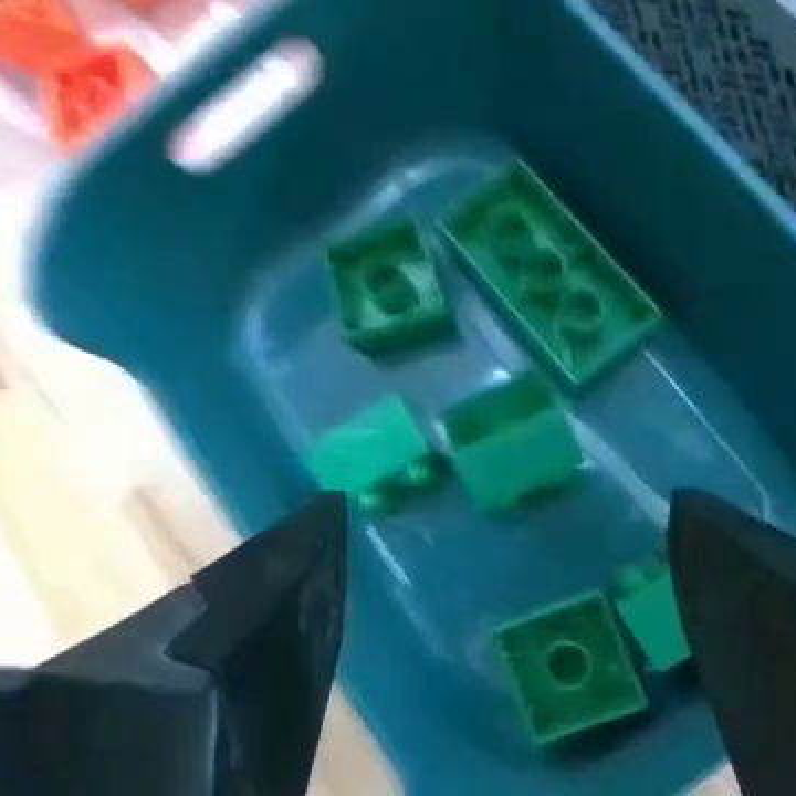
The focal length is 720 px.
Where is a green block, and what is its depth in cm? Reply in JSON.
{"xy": [578, 686], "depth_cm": 19.0}
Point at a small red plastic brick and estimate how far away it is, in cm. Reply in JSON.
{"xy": [100, 78], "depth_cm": 24.5}
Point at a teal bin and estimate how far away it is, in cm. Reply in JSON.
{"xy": [779, 405], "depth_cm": 19.0}
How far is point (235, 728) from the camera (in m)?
0.067
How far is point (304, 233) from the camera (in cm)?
23.9
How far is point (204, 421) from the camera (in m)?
0.204
